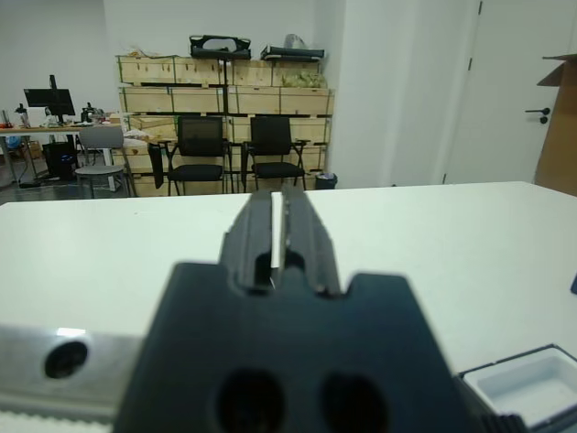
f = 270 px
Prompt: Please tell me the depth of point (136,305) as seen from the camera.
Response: roughly 28.2 cm

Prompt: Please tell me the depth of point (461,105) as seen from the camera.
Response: roughly 243.5 cm

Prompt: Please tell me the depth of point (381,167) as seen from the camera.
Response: roughly 272.7 cm

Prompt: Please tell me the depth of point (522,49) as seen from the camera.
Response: roughly 187.7 cm

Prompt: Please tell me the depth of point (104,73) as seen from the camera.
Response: roughly 301.3 cm

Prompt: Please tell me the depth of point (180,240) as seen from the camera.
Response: roughly 41.8 cm

